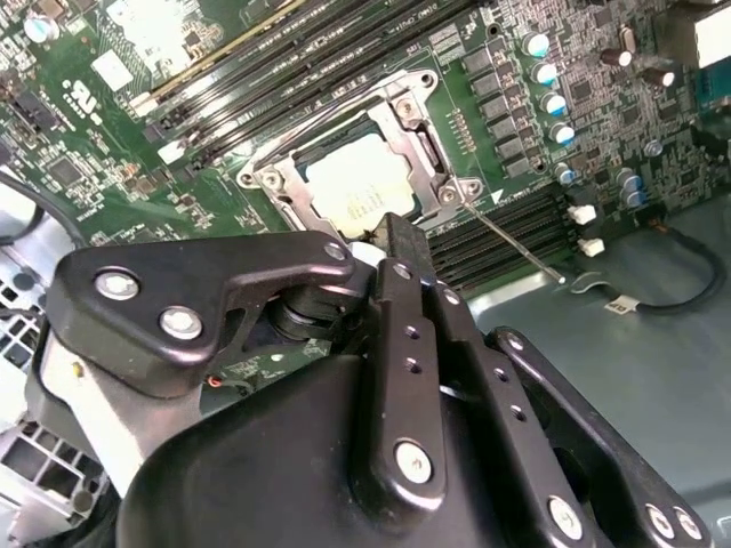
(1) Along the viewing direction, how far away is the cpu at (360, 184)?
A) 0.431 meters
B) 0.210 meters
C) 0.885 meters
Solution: B) 0.210 meters
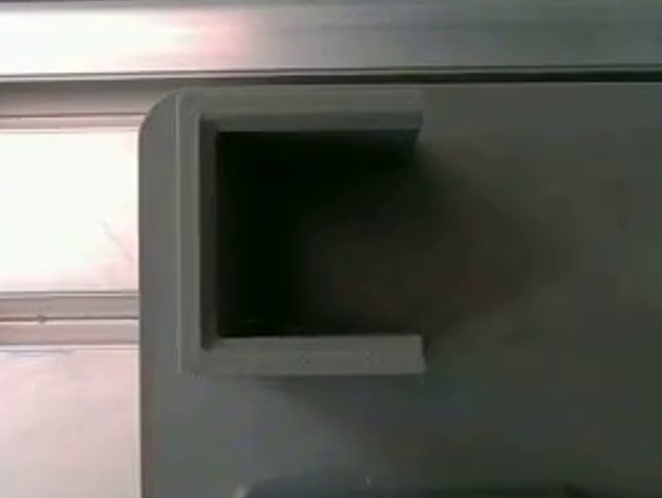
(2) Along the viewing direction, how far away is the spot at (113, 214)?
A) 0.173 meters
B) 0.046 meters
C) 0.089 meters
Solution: A) 0.173 meters
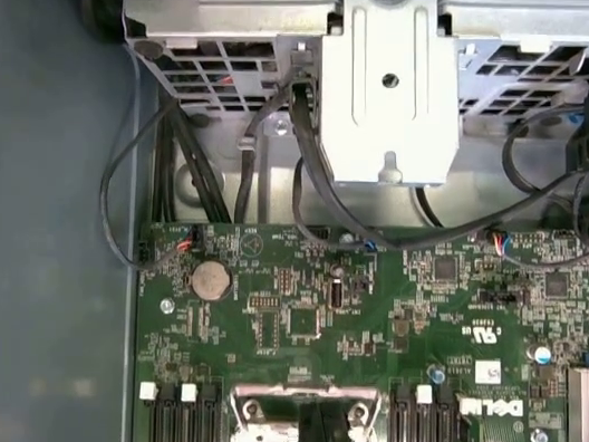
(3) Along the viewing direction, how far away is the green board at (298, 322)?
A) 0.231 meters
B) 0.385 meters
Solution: A) 0.231 meters
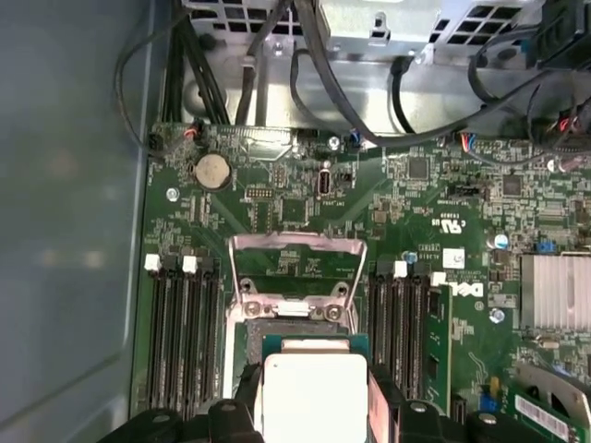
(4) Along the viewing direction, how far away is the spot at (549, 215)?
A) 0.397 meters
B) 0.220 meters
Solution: B) 0.220 meters
